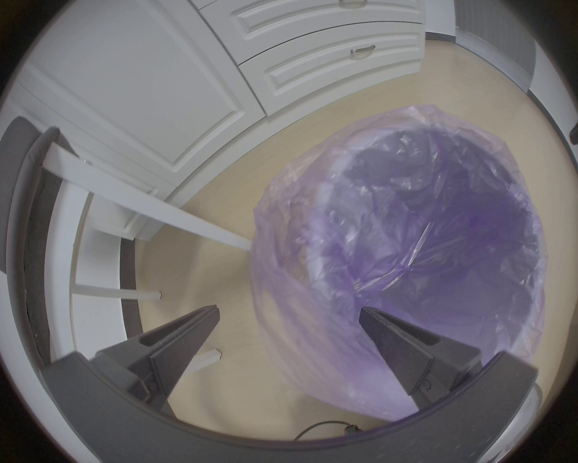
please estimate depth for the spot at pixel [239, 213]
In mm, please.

roughly 455 millimetres

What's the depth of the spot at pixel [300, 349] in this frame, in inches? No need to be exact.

roughly 11 inches

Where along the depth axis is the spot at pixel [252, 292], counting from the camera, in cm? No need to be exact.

roughly 37 centimetres

